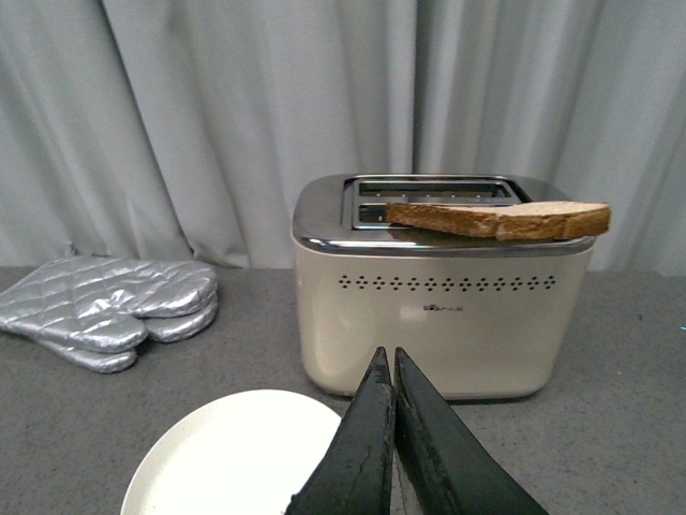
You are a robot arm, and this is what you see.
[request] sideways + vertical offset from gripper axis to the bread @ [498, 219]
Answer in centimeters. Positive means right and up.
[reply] 8.2, -3.3
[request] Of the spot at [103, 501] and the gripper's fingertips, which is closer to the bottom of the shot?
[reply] the spot at [103, 501]
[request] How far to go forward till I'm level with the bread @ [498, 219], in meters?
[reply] 0.152
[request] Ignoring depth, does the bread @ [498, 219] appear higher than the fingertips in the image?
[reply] yes
